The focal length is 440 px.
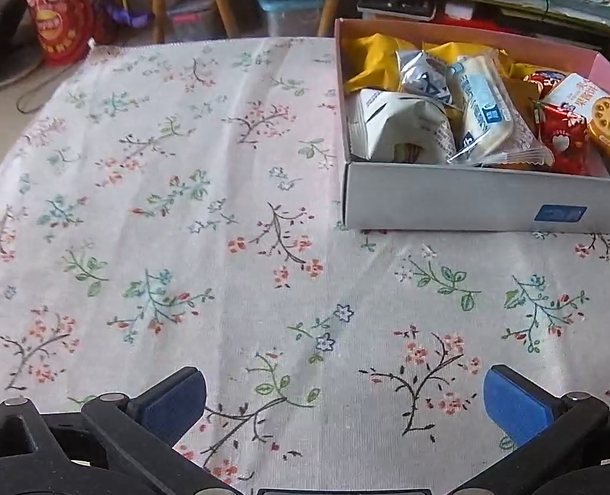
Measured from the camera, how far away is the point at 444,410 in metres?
0.17

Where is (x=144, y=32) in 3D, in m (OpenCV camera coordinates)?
(-0.449, -0.588, 1.053)

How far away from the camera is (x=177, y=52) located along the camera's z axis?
384 millimetres

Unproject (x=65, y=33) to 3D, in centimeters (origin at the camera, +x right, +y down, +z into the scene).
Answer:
(-68.5, -60.2, 100.8)

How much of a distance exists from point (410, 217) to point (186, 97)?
0.21 m

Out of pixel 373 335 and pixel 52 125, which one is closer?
pixel 373 335

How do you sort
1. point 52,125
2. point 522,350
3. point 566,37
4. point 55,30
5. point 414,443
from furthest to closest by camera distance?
point 55,30 > point 566,37 > point 52,125 > point 522,350 > point 414,443

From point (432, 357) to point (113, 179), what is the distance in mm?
223

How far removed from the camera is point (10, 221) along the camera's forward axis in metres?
0.25

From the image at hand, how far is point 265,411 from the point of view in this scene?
0.18 m

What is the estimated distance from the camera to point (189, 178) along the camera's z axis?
0.27 meters

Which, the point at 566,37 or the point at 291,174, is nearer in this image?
the point at 291,174

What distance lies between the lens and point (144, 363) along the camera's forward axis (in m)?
0.19

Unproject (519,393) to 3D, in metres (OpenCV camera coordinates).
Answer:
(0.056, 0.039, 0.102)

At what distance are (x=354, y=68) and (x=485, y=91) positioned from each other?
130 millimetres

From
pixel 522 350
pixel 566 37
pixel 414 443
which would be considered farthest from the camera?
pixel 566 37

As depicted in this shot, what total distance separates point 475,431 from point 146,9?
118.8 centimetres

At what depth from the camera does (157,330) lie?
20.2cm

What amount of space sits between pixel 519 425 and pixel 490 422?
0.07 metres

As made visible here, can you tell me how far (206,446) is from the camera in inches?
6.54

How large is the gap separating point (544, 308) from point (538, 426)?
0.404ft

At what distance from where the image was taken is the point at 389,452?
16.2cm

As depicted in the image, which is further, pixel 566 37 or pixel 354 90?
pixel 566 37
